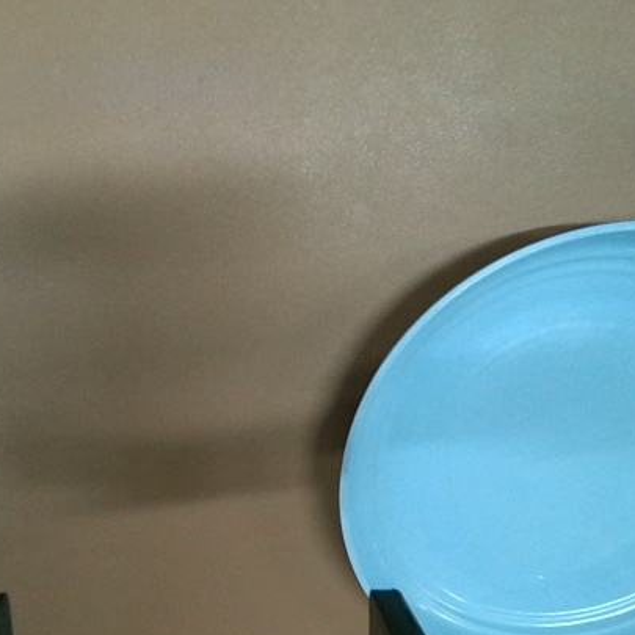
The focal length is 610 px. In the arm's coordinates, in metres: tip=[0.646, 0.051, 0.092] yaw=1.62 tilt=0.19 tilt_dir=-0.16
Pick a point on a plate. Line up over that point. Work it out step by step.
Plate: pixel (537, 469)
Where the gripper would land: (213, 453)
Error right in the image ≈ 0.134 m
Error up in the image ≈ -0.005 m
Image right, in the arm's axes = (cos(yaw), sin(yaw)) = (cos(1.62), sin(1.62)) = (-0.049, 0.999)
Image up, in the arm's axes = (-sin(yaw), cos(yaw)) = (-0.999, -0.049)
Move = error right · image right + error up · image up = 0.134 · (-0.049, 0.999) + (-0.005) · (-0.999, -0.049) = (-0.002, 0.134) m
New position = tip + move = (0.646, 0.051) + (-0.002, 0.134) = (0.644, 0.185) m
Length of the move = √((-0.002)² + 0.134²) = 0.134 m
Lined up already (within 0.02 m)? 0.134 ≥ 0.02, so no
